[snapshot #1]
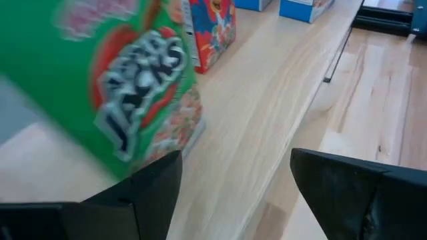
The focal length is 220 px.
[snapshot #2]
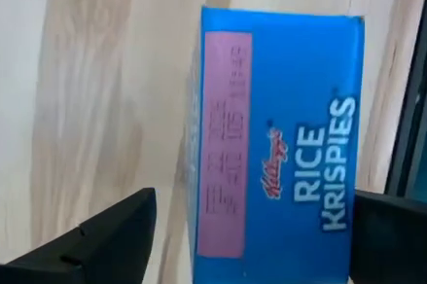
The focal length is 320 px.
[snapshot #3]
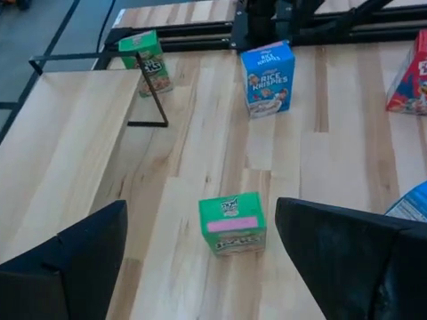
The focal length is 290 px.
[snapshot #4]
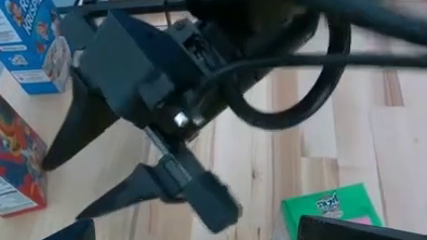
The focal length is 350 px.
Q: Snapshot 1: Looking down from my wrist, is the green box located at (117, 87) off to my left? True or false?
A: True
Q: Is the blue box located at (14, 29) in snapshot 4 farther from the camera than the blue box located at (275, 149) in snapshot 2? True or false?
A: True
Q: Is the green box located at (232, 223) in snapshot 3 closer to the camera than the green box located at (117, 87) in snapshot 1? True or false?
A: False
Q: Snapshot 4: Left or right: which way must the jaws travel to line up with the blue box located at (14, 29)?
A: left
